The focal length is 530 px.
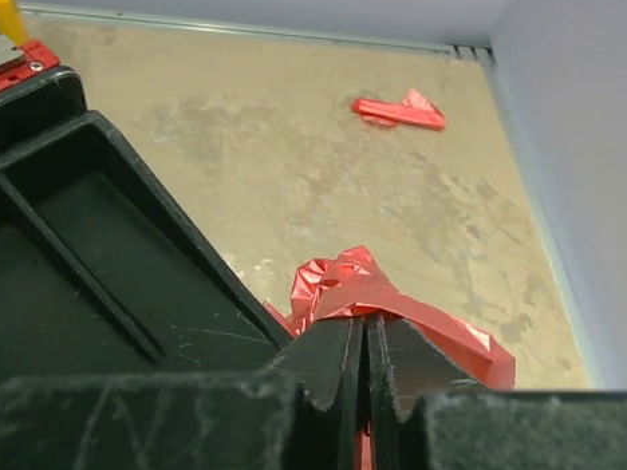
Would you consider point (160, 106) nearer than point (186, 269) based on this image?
No

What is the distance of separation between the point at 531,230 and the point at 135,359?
0.616m

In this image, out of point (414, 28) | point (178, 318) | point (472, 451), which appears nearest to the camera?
point (472, 451)

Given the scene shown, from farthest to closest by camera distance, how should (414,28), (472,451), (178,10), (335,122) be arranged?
(414,28) > (178,10) > (335,122) > (472,451)

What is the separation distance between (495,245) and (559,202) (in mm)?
124

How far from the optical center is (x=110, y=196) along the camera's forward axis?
0.410 feet

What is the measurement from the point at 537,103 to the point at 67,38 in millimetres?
589

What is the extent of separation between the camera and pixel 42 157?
0.113m

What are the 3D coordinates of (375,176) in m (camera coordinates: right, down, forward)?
(0.075, -0.070, 0.623)

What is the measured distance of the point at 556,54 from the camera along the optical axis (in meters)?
0.659

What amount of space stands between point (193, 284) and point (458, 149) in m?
0.605

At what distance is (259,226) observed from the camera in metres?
0.561

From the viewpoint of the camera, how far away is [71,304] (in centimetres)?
11.5

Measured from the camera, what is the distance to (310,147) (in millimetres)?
619

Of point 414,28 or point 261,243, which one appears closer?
point 261,243

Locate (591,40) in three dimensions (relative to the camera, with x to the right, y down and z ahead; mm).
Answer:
(338, -237, 601)

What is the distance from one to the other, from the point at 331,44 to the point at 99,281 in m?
0.647

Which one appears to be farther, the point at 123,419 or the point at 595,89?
the point at 595,89

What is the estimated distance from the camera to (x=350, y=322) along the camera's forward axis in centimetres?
10.7

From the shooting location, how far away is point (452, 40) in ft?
2.593

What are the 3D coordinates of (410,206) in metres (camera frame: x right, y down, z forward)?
(0.115, -0.033, 0.616)

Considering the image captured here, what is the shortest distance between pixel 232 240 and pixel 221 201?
4.5 centimetres

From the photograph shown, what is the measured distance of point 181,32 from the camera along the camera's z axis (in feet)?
2.132
